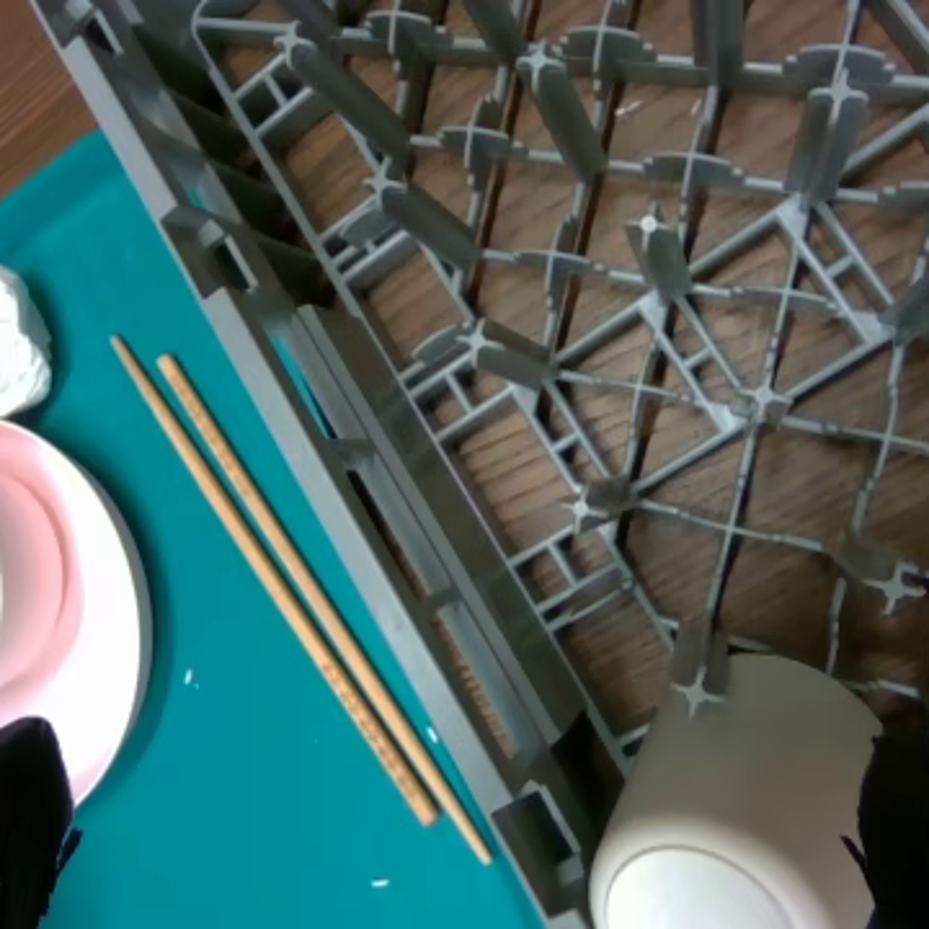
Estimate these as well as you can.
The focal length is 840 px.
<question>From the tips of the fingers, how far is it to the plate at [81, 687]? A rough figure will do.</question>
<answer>The plate at [81, 687] is 32 centimeters away.</answer>
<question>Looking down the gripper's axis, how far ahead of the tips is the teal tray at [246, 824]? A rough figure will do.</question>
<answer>About 18 centimeters along the axis.</answer>
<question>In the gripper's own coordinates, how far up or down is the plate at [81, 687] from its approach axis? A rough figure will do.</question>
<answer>The gripper's vertical error to the plate at [81, 687], expressed in its own frame, is 17 centimeters down.</answer>
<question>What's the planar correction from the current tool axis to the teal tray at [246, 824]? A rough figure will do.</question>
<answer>Move the gripper 9 centimeters left and 21 centimeters down.</answer>
